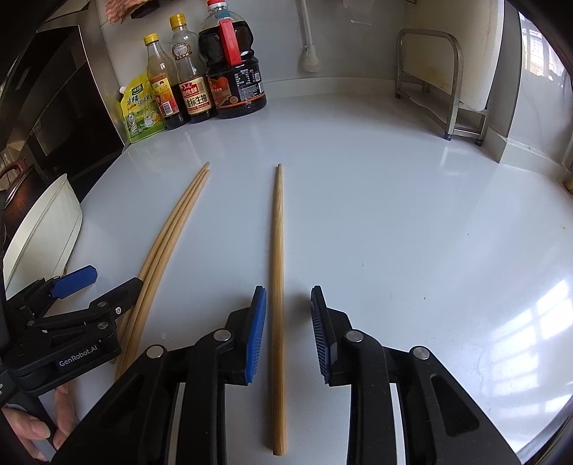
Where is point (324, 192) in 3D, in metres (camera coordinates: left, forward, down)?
(-0.032, 0.187, -0.045)

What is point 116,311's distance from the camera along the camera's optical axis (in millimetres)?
109

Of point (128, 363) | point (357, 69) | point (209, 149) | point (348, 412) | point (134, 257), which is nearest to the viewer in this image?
point (348, 412)

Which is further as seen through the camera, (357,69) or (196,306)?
(357,69)

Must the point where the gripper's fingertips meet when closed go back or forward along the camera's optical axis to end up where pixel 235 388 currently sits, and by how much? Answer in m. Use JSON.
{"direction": "back", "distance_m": 0.028}

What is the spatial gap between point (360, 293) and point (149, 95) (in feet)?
1.93

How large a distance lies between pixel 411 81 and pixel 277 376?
552 millimetres

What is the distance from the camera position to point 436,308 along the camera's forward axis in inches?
4.39

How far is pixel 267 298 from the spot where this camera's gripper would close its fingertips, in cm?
1.5

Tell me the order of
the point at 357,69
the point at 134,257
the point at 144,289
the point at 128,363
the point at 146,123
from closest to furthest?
the point at 128,363
the point at 144,289
the point at 134,257
the point at 357,69
the point at 146,123

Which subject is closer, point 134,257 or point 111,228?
point 134,257

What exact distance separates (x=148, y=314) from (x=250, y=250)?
95 mm

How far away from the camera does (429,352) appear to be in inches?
2.42

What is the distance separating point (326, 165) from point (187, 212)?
0.479 ft

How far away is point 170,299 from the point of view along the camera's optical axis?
142mm

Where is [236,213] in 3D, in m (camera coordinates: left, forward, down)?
(0.044, 0.186, -0.027)

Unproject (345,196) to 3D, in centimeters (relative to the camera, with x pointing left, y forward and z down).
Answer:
(-4.9, 18.1, -4.0)

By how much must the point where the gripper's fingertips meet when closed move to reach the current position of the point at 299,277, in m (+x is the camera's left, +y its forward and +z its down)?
(-0.006, 0.011, -0.015)

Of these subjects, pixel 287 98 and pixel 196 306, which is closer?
pixel 196 306

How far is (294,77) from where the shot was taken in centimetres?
36.8

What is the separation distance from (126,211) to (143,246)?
0.09 metres

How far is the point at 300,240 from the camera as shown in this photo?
159 mm

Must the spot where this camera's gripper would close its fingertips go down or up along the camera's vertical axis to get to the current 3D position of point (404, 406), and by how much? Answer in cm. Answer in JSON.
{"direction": "down", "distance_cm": 1.9}

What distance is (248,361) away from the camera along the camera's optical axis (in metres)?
0.07

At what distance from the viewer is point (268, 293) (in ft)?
0.45

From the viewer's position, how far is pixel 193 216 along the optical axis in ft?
0.63

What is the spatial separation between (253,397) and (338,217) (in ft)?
0.46
